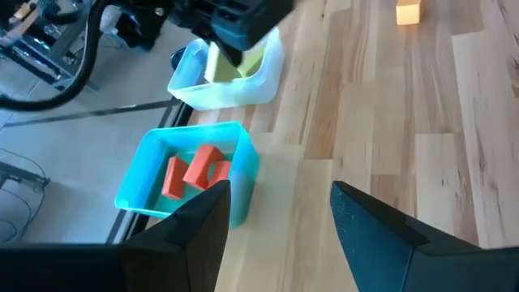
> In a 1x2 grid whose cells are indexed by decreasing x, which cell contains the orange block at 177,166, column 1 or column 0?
Column 1
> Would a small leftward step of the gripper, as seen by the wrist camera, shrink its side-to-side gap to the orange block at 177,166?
Yes
